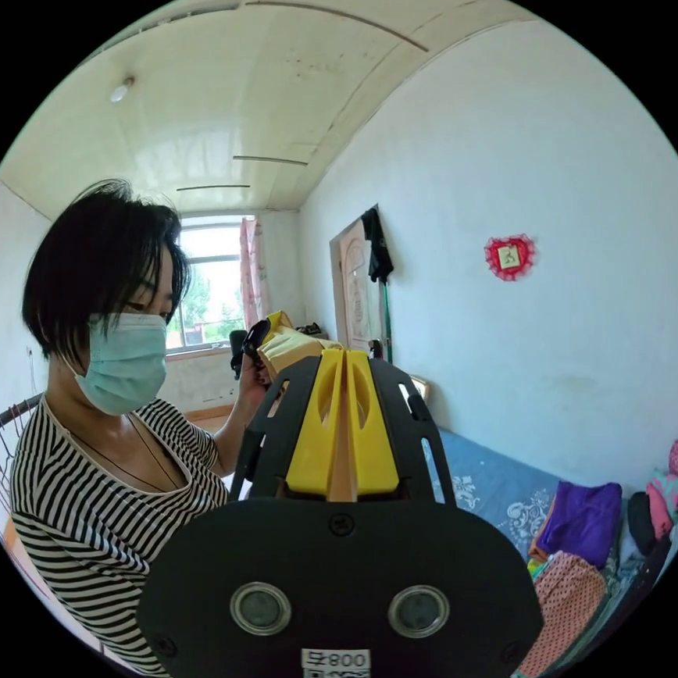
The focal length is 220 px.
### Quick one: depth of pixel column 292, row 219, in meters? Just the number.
3.885

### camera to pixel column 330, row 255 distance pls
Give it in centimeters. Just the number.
285.7

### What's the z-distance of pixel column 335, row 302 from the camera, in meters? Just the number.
2.995

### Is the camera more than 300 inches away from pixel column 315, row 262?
nope

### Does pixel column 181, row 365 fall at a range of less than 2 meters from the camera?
nope

